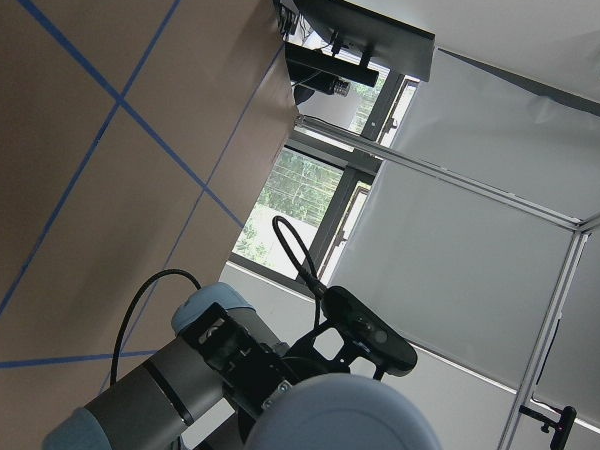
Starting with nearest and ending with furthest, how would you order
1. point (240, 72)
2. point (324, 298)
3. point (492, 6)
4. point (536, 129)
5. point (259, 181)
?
1. point (324, 298)
2. point (240, 72)
3. point (259, 181)
4. point (492, 6)
5. point (536, 129)

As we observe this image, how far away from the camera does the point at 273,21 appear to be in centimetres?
101.8

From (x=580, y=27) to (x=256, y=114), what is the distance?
6.519 feet

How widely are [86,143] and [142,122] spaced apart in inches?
4.57

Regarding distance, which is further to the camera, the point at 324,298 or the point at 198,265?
the point at 198,265

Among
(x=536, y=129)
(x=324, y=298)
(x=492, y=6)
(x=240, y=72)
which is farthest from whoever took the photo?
(x=536, y=129)

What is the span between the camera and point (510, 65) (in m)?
2.762

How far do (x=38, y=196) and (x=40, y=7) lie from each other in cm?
22.3

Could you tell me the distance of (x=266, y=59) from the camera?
1.066 m

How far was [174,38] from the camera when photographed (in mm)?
713

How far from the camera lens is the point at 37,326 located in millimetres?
687

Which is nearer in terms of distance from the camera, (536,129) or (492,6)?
(492,6)

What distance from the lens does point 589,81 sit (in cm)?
261.2

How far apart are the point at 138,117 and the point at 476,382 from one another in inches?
89.14

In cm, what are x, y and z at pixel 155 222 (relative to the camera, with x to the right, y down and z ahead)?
(-27.5, -0.5, 89.0)

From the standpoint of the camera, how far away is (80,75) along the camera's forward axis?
568mm

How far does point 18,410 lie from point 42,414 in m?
0.076

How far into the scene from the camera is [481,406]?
2362 mm

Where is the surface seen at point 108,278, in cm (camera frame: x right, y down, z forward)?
(-33.4, 9.3, 81.5)

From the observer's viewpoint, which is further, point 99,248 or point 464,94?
point 464,94

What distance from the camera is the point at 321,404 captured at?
16.8cm

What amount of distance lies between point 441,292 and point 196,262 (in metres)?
1.782

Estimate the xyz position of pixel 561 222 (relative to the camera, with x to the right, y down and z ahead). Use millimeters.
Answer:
(755, -7, 1326)
